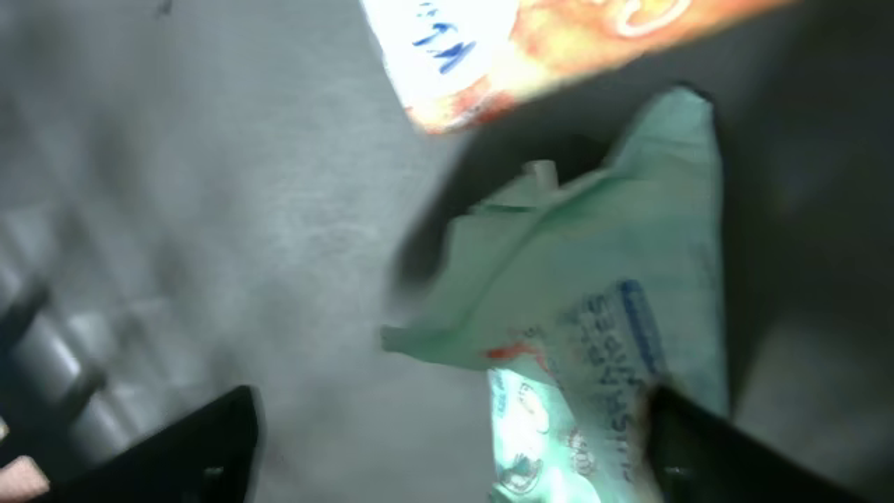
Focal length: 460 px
How far do you have to raise or lower the gripper, in its own frame, to point straight at the teal packet at (573, 302)? I need it in cm. Return JSON. Count up as positive.

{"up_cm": 2.6}

What lateral offset separates the teal packet at (573, 302) from the gripper's fingertips? I need it in cm. Return JSON. Positive means right.

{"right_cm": 2.4}

